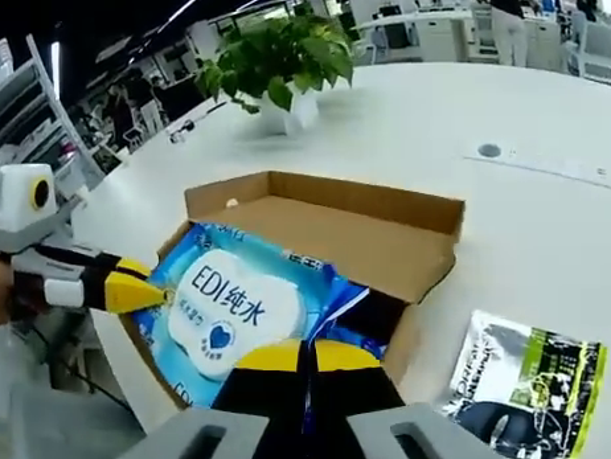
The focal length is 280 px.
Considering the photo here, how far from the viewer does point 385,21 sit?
254.6 cm

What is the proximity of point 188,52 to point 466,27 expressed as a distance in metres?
5.627

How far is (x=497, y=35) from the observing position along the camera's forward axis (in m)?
1.535

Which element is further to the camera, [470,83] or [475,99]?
[470,83]

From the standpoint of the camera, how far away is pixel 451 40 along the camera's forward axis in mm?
2054

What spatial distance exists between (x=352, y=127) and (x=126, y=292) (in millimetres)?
538

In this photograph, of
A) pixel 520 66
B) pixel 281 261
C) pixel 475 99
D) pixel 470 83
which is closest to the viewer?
pixel 281 261

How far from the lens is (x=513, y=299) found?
212 millimetres

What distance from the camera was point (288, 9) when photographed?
4708mm

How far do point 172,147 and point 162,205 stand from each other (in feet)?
1.667

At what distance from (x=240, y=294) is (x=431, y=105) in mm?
593

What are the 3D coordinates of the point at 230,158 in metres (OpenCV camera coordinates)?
(-0.192, -0.182, 0.682)

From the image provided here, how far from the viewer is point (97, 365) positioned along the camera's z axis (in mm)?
1278

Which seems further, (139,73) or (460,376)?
(139,73)

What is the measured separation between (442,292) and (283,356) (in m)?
0.216

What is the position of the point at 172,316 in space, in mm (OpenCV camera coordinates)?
(-90, 60, 168)

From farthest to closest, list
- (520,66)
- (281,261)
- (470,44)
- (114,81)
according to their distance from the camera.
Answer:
(114,81)
(470,44)
(520,66)
(281,261)

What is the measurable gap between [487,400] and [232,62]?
2.180ft

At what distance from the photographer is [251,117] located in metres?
0.890

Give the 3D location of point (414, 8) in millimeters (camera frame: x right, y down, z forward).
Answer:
(2011, -4029, 3625)

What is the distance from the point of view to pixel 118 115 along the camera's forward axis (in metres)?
4.354

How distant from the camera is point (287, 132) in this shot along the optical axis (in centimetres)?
65.8
